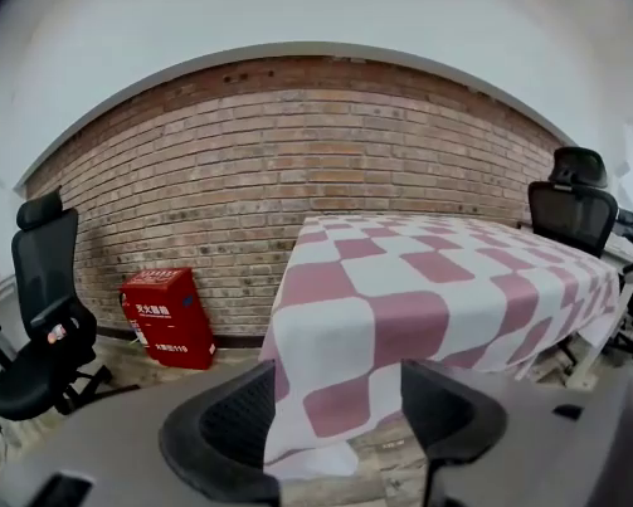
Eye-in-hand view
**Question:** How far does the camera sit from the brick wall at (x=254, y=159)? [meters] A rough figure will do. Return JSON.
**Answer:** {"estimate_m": 0.76}

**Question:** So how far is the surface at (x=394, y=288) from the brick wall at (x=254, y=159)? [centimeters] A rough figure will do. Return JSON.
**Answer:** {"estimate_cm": 81}

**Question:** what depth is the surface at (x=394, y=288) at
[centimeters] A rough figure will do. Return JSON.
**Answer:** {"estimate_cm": 16}

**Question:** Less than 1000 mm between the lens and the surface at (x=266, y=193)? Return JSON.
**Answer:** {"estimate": true}

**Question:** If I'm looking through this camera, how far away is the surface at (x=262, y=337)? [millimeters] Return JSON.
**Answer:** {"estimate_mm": 1029}

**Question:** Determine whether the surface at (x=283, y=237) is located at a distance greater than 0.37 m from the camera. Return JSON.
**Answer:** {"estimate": true}

